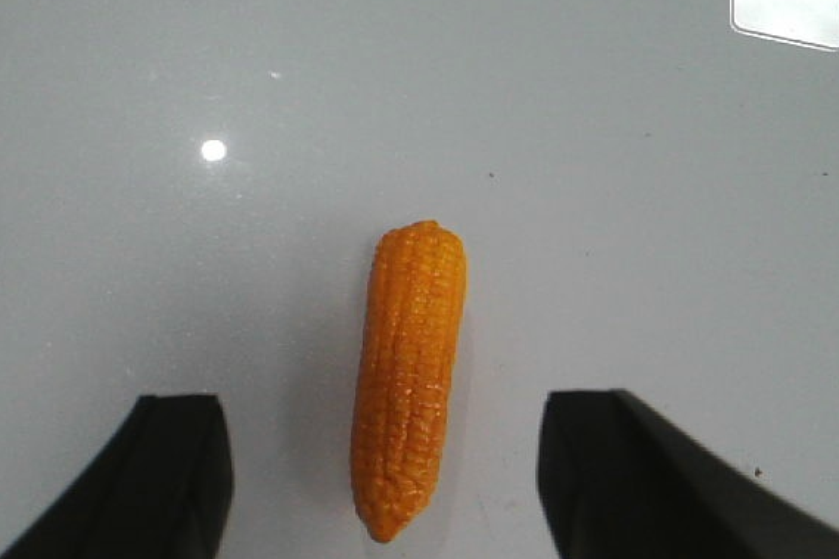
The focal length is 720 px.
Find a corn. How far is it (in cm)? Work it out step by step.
Location: (419, 270)
Edges: (388, 539), (424, 221)
Apparent size = √((424 − 388)² + (539 − 221)²) = 320 px
Real size ≈ 13.5 cm
Distance from the camera = focal length × real size / apparent size = 720 × 13.5 / 320 = 30.4 cm
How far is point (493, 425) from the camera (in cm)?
33.5
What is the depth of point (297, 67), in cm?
40.7
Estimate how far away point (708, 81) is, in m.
0.423
